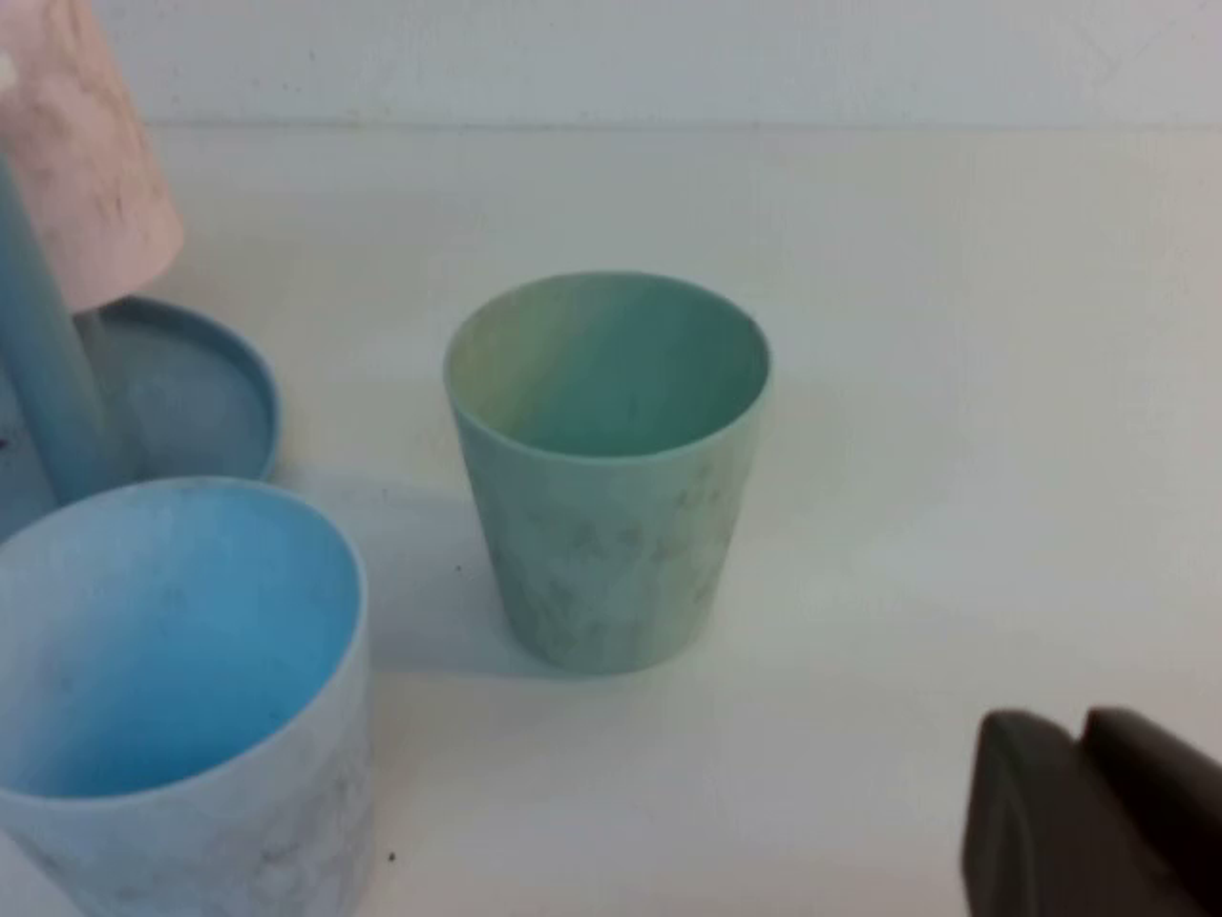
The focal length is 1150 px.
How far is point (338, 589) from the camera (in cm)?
23.8
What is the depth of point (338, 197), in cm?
51.9
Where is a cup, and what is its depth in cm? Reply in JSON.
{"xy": [608, 390], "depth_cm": 32.5}
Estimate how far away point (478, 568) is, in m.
0.352
